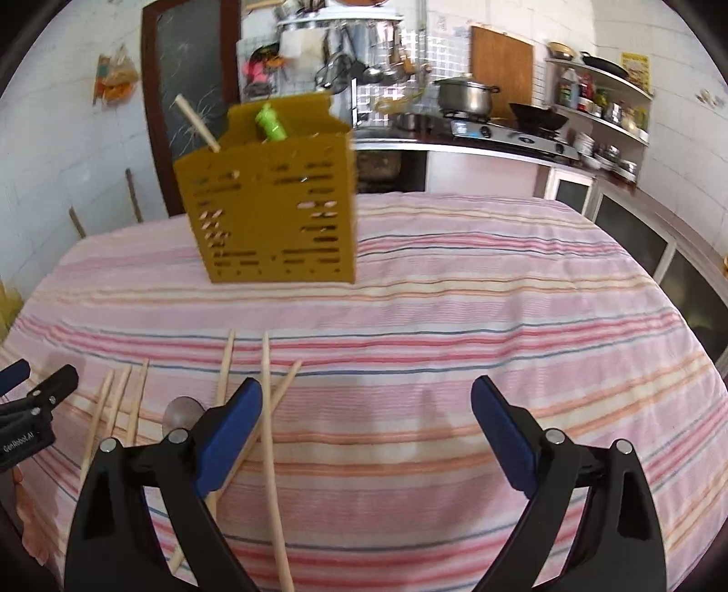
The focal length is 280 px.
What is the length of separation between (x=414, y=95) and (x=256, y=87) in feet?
2.56

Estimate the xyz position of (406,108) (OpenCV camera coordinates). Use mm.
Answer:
(209, -963, 1172)

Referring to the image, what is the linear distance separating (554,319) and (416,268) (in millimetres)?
135

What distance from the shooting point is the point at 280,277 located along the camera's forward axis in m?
0.25

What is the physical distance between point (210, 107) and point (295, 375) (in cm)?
161.4

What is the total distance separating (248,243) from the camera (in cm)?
22.7

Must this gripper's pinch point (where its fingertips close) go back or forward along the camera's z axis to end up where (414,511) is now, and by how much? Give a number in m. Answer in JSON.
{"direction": "back", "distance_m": 0.022}

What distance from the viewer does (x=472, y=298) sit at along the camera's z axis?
0.22m

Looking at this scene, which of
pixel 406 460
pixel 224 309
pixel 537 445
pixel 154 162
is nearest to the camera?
pixel 537 445

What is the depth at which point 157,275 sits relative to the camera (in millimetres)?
262

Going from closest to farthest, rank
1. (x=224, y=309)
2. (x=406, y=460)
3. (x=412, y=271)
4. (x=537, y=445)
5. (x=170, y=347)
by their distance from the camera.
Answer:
1. (x=537, y=445)
2. (x=406, y=460)
3. (x=170, y=347)
4. (x=224, y=309)
5. (x=412, y=271)

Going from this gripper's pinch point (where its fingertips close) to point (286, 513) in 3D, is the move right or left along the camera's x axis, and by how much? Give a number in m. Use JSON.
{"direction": "left", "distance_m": 0.040}

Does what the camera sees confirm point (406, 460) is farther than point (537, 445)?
Yes

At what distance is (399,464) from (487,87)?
4.113ft

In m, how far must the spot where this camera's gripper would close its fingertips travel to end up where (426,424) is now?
0.05

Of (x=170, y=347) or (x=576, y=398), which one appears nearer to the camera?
(x=576, y=398)

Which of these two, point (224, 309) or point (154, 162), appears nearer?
point (224, 309)

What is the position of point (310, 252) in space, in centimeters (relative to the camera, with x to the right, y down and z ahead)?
(-4.6, -3.9, 23.4)

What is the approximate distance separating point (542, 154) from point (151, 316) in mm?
1373

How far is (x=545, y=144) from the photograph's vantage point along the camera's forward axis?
0.91 meters

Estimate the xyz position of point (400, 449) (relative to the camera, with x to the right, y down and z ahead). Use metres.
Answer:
(0.019, 0.081, 0.136)

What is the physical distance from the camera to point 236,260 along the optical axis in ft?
0.78

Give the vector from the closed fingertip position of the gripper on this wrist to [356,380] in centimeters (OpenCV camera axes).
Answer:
(-0.7, 1.4, 4.0)

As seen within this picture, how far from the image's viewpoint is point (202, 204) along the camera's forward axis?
0.20 m

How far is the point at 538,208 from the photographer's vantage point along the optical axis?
370 millimetres

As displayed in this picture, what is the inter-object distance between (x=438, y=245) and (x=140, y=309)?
1.053ft

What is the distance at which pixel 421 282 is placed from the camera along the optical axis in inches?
9.46
